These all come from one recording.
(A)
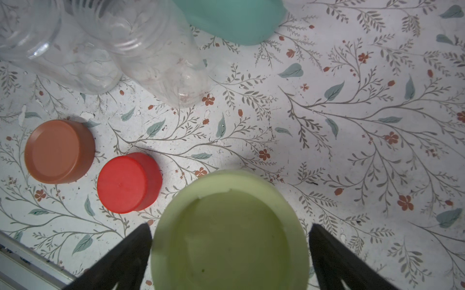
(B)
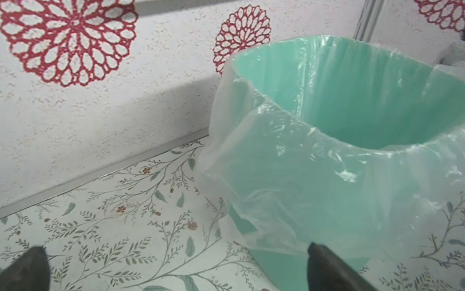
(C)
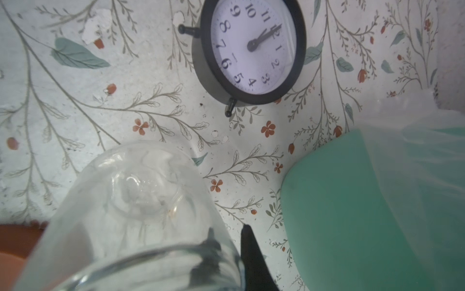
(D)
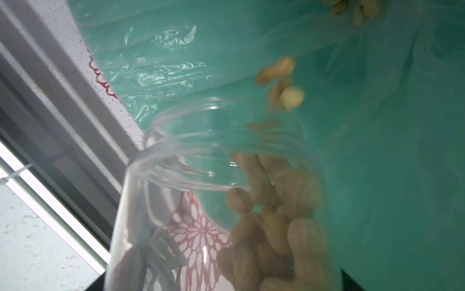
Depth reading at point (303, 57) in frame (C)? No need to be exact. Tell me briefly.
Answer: Approximately 13 centimetres.
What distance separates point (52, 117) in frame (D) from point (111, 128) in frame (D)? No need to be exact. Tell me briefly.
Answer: About 8 centimetres, straight-line.
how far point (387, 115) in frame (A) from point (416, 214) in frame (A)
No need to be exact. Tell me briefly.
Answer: Estimated: 12 centimetres.
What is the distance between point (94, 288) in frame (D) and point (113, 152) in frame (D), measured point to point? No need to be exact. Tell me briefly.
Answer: I'd say 31 centimetres.
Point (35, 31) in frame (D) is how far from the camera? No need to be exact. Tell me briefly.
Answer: 28 centimetres, roughly.
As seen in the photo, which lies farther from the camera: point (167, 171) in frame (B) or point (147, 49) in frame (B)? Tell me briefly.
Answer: It would be point (167, 171) in frame (B).
